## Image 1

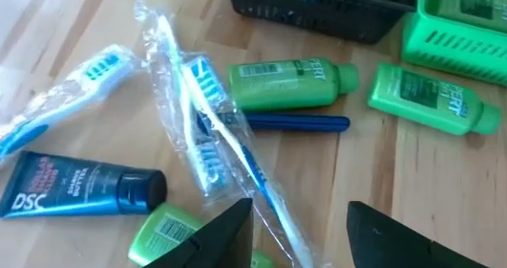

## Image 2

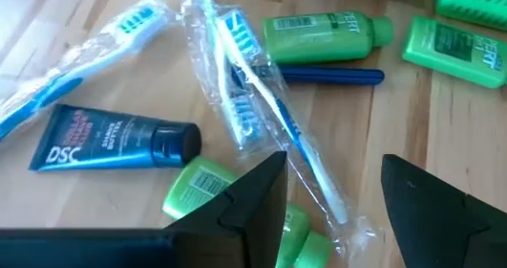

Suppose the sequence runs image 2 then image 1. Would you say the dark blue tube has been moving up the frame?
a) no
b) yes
a) no
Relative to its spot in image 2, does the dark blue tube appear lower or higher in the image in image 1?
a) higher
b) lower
b) lower
